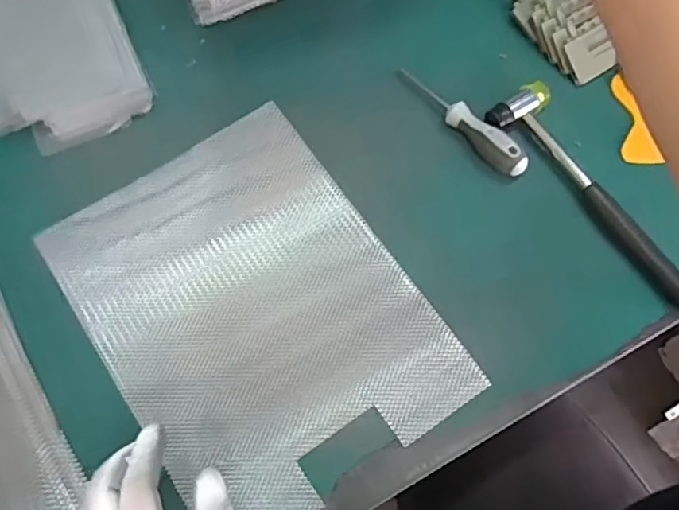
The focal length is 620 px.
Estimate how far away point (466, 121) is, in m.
0.558
